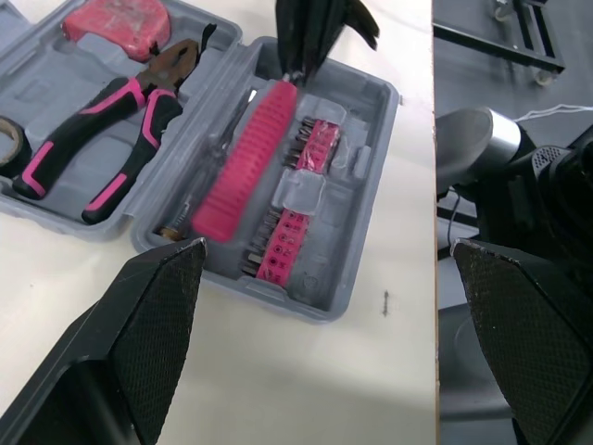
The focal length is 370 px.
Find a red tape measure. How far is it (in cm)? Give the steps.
Position in the image: (116, 19)
Edges: (63, 31), (170, 31)
Span in pixels = 170 - 63 = 107 px
Real span ≈ 7.0 cm
Depth = focal length * real span / span in pixels = 370 * 7.0 / 107 = 24.2 cm
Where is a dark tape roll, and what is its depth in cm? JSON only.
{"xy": [10, 144], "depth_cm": 20.2}
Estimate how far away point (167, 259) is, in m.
0.08
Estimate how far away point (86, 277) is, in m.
0.18
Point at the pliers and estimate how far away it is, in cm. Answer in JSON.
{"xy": [104, 118], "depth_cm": 21.6}
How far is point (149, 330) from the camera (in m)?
0.07
